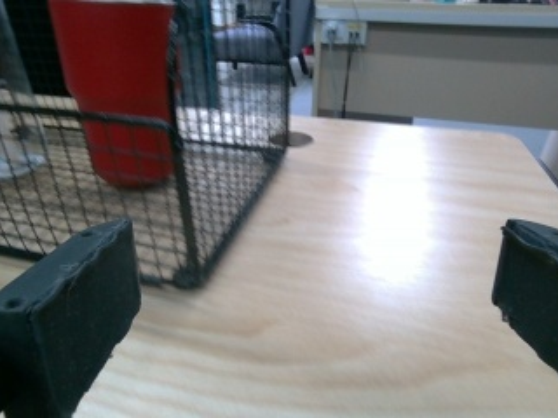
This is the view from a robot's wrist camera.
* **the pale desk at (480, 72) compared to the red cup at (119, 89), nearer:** red cup
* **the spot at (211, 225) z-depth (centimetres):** 27.3
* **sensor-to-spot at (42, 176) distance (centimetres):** 34.4
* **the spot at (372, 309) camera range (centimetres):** 20.6
